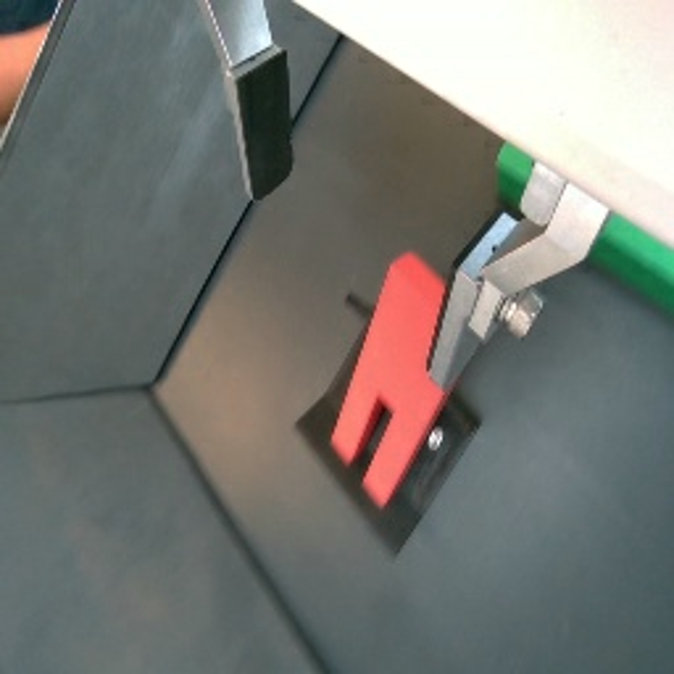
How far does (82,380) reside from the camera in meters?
0.467

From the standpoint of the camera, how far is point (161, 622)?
0.374 m

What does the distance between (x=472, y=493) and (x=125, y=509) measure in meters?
0.339

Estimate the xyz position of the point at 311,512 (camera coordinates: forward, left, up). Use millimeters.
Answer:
(398, 17, -127)

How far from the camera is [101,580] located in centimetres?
38.3

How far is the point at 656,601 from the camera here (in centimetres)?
29.0

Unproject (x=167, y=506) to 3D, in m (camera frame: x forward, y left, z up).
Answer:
(0.425, 0.169, -0.133)

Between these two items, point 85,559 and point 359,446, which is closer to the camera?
point 359,446

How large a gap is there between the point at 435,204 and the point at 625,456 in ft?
0.695

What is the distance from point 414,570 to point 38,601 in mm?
338

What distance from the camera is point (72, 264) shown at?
0.429 meters

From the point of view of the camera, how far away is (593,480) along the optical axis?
0.310 meters

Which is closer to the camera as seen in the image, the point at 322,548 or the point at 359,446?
the point at 359,446

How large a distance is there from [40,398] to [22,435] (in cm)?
3.8

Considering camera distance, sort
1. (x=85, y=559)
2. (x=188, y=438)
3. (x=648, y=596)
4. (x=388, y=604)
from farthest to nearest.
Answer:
1. (x=188, y=438)
2. (x=85, y=559)
3. (x=388, y=604)
4. (x=648, y=596)

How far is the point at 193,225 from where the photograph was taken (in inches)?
17.24

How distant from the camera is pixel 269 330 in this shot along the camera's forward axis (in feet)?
1.411

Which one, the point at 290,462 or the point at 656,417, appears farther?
the point at 290,462

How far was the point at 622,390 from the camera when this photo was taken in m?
0.306

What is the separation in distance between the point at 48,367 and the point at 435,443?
1.379 ft

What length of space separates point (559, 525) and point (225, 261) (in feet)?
1.215

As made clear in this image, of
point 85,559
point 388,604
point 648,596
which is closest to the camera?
point 648,596

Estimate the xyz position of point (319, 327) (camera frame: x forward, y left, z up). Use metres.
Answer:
(0.408, 0.009, 0.007)
